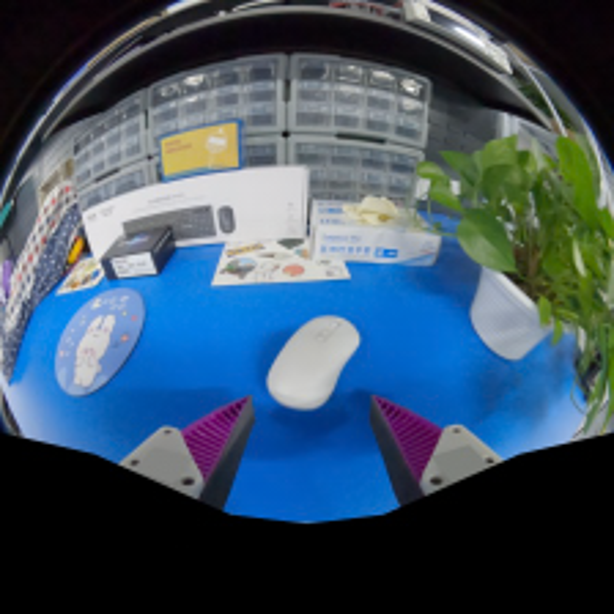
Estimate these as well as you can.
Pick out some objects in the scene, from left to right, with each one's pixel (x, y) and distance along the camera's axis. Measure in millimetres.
small black box: [141, 253], 323 mm
yellow card: [217, 146], 303 mm
clear plastic drawer cabinet: [269, 149], 368 mm
sticker sheet: [286, 259], 389 mm
white computer mouse: [305, 374], 207 mm
clear plastic drawer cabinet: [349, 171], 409 mm
blue and white box: [407, 239], 355 mm

